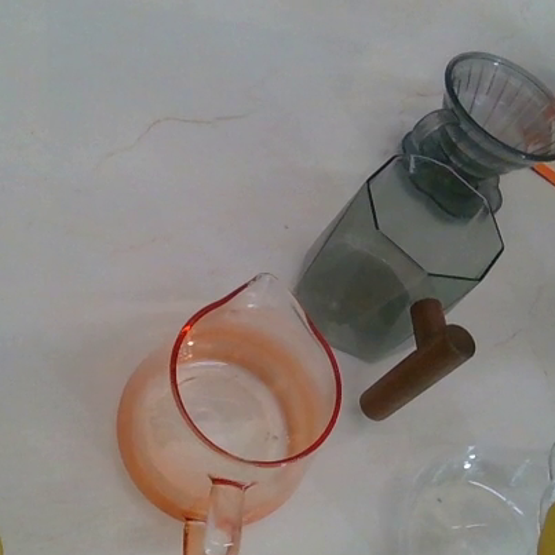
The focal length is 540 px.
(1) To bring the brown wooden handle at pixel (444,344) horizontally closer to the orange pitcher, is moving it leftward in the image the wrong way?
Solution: no
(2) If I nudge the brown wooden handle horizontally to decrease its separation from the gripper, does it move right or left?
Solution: left
